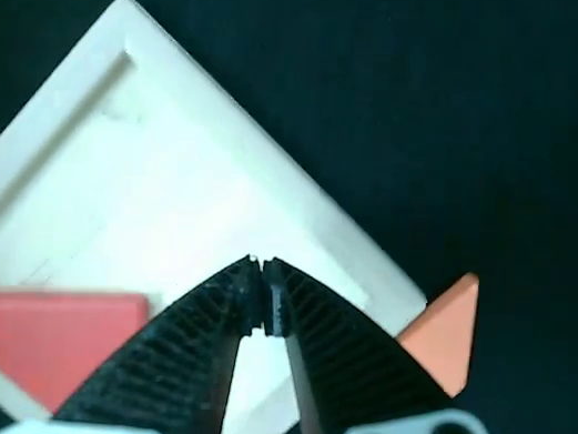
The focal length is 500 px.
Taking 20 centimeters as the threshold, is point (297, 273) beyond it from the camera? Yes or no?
no
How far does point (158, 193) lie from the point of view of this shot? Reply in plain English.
From the lens, point (158, 193) is about 15.3 centimeters away.
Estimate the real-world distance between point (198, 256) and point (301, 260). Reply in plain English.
Measured point to point, point (198, 256) and point (301, 260) are 3.2 centimeters apart.
